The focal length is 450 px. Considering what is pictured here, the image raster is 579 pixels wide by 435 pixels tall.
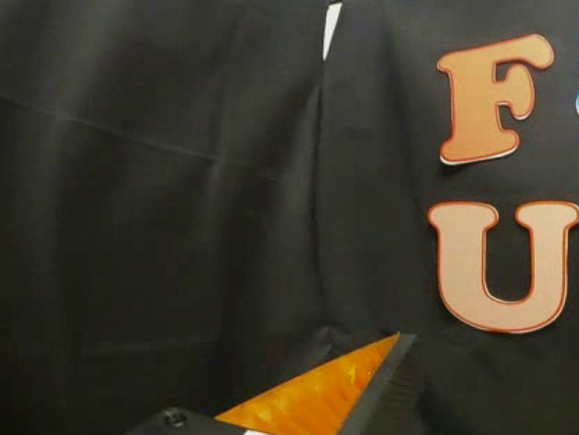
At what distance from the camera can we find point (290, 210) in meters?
0.920

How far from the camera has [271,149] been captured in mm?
890

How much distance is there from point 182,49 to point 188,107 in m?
0.113

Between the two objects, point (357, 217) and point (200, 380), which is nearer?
point (200, 380)

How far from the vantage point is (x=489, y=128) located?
742 mm

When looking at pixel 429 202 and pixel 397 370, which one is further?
pixel 429 202

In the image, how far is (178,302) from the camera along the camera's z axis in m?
0.705

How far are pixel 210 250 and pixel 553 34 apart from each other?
77.9cm

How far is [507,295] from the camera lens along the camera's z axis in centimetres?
71.8

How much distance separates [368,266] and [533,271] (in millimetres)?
341

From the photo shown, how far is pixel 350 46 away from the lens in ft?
3.261

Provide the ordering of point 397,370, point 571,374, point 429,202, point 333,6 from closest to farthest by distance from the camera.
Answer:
point 397,370 < point 571,374 < point 429,202 < point 333,6

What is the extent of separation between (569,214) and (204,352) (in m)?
0.682

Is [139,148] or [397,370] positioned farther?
[139,148]

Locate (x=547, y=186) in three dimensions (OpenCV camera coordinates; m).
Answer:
(0.434, -0.051, 0.659)

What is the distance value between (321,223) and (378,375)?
851 mm

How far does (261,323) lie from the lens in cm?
82.8

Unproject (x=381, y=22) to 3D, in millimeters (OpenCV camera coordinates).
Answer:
(191, -522, 956)

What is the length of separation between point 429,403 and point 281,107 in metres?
0.758

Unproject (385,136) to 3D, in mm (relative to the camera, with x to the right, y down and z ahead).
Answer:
(199, -191, 899)

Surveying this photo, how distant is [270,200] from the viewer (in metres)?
0.878

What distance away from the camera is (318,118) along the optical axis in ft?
3.285

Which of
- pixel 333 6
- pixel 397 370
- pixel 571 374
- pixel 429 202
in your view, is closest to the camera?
pixel 397 370
